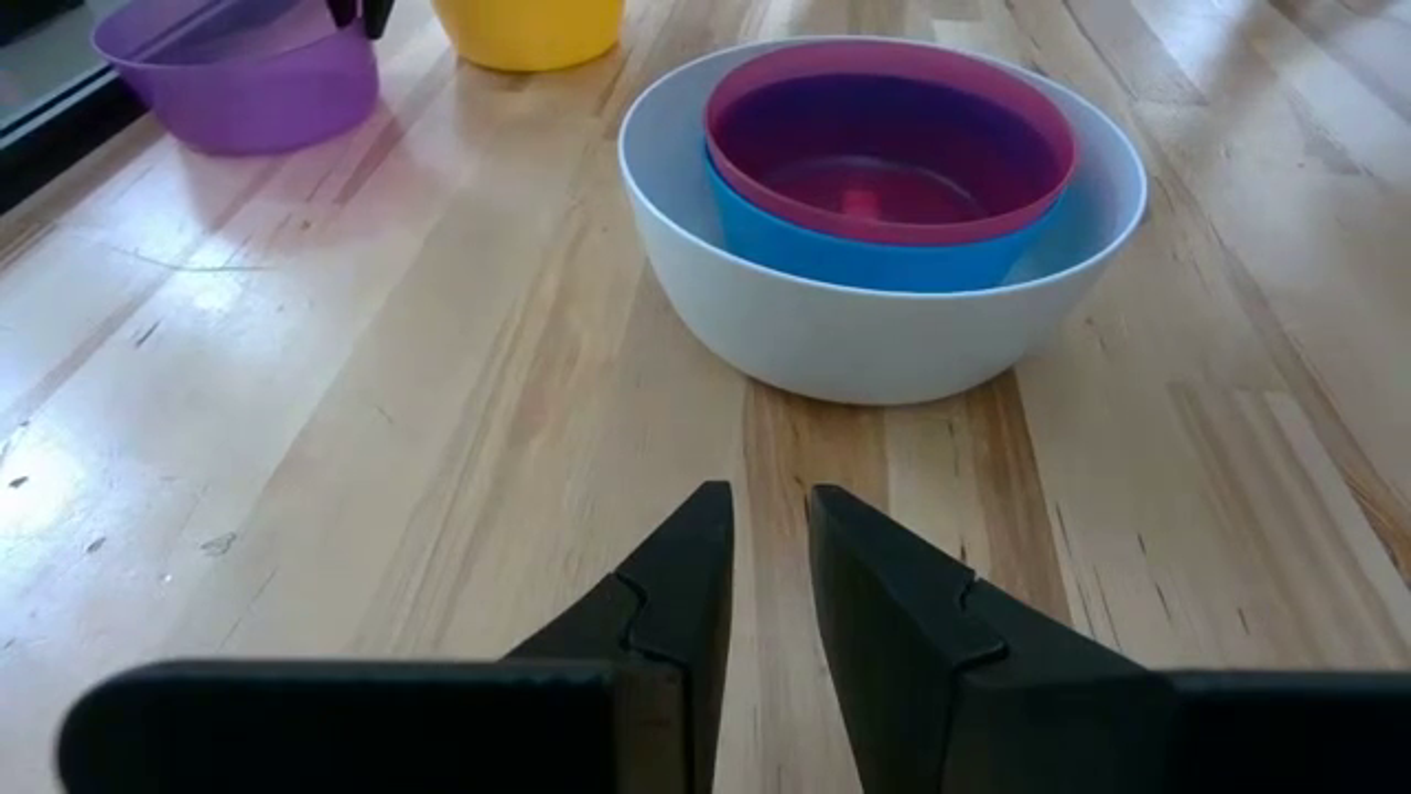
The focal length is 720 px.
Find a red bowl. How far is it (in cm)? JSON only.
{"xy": [878, 140], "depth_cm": 28.3}
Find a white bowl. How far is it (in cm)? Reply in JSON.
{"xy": [834, 342], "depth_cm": 19.0}
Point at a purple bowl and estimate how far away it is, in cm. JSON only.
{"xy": [248, 69], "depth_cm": 30.2}
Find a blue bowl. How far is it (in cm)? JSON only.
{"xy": [810, 254], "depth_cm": 19.9}
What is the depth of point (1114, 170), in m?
0.21
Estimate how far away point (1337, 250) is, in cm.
28.1
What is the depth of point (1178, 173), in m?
0.32
